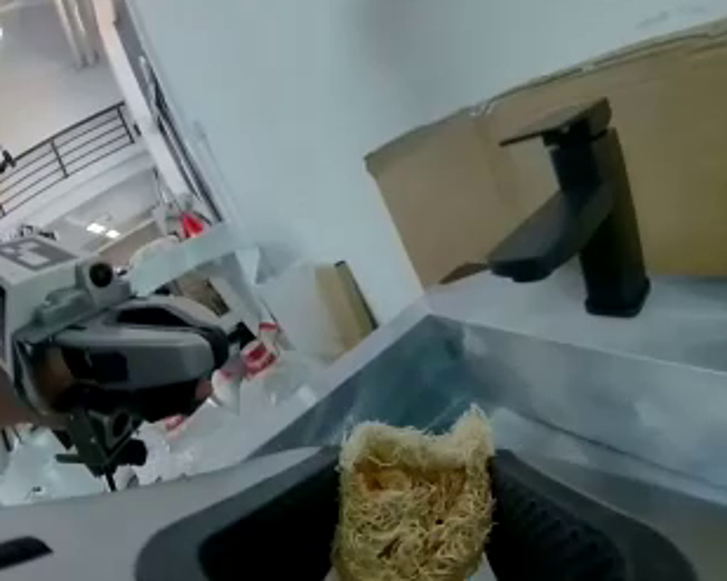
**Question:** How far into the scene is the point at <565, 391>, counting from the camera?
A. 28 cm
B. 6 cm
C. 10 cm
D. 17 cm
**Answer:** A. 28 cm

**Question:** Tell me the distance between the point at <170, 243> and the scrubber at <410, 504>.
A. 126 cm
B. 77 cm
C. 29 cm
D. 47 cm
**Answer:** A. 126 cm

**Question:** Estimate the camera's range to the point at <377, 8>.
A. 20 cm
B. 42 cm
**Answer:** B. 42 cm

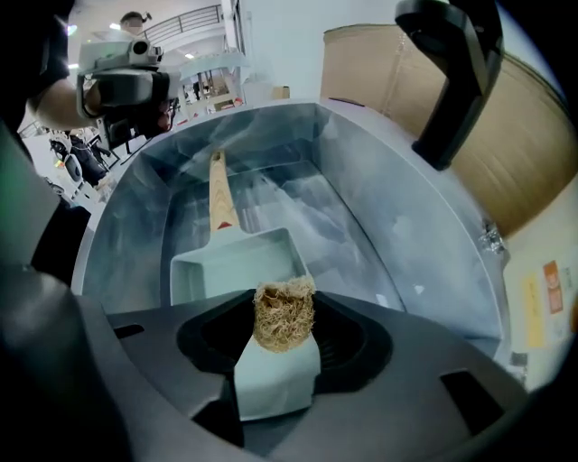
**Question:** How far into the scene is the pan at <230, 267>, counting from the camera?
A. 8 cm
B. 35 cm
C. 4 cm
D. 17 cm
**Answer:** D. 17 cm

**Question:** Tell me the distance between the pan at <230, 267> and the point at <167, 248>.
A. 12 cm
B. 27 cm
**Answer:** A. 12 cm

**Question:** Estimate the camera's range to the point at <300, 311>.
A. 8 cm
B. 3 cm
C. 5 cm
**Answer:** A. 8 cm

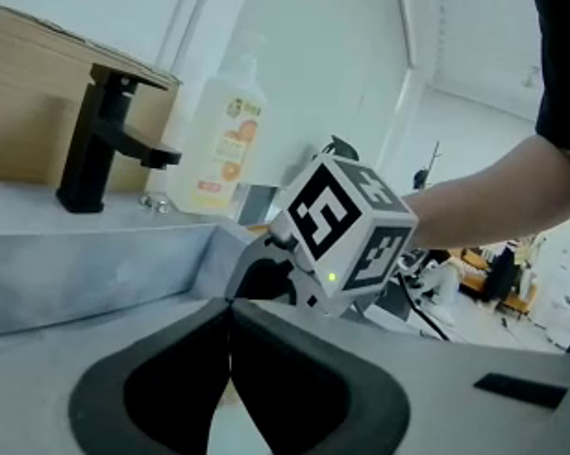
**Question:** How far into the scene is the point at <348, 147>, counting from the camera?
A. 154 cm
B. 74 cm
C. 324 cm
**Answer:** A. 154 cm

**Question:** Tell me the distance between the point at <65, 0> and the point at <111, 300>.
A. 20 cm
B. 10 cm
C. 5 cm
D. 40 cm
**Answer:** D. 40 cm

**Question:** Estimate the camera's range to the soap bottle at <224, 148>.
A. 69 cm
B. 39 cm
C. 22 cm
D. 123 cm
**Answer:** B. 39 cm

